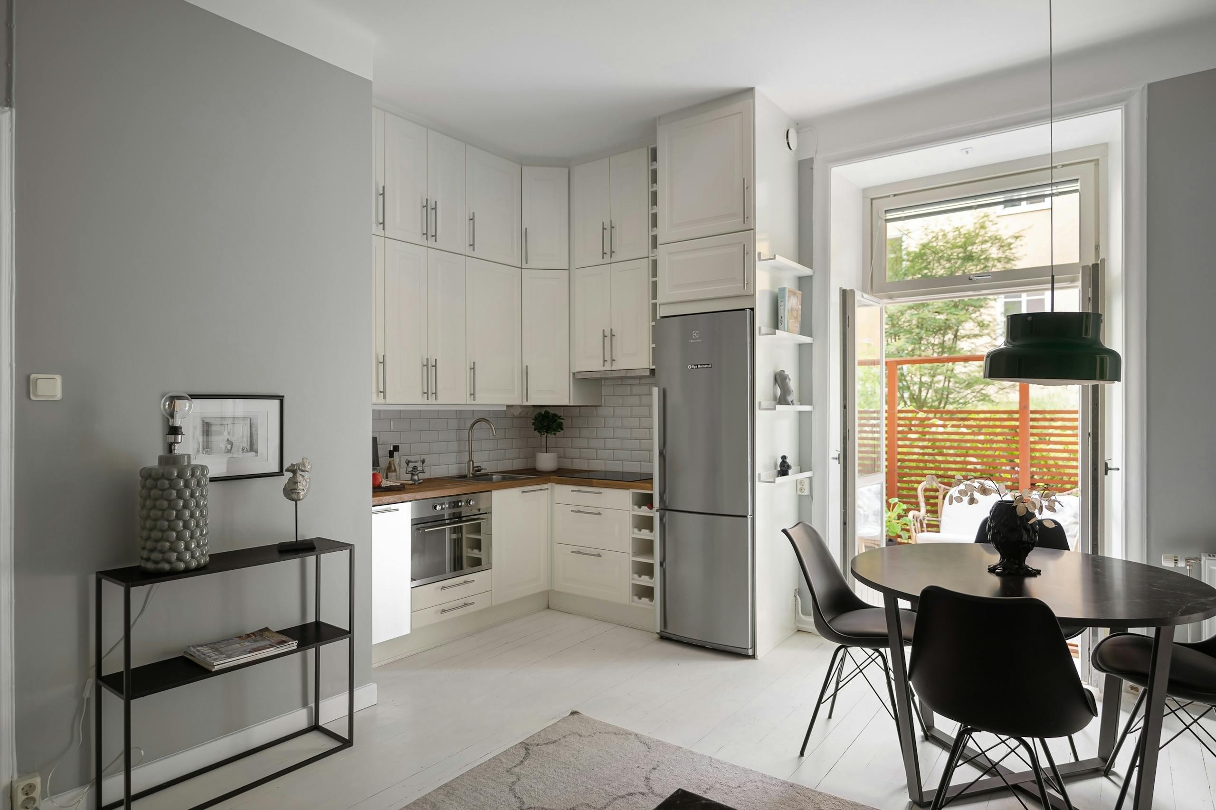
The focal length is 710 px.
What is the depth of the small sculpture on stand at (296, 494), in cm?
275.2
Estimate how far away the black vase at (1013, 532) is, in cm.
250.4
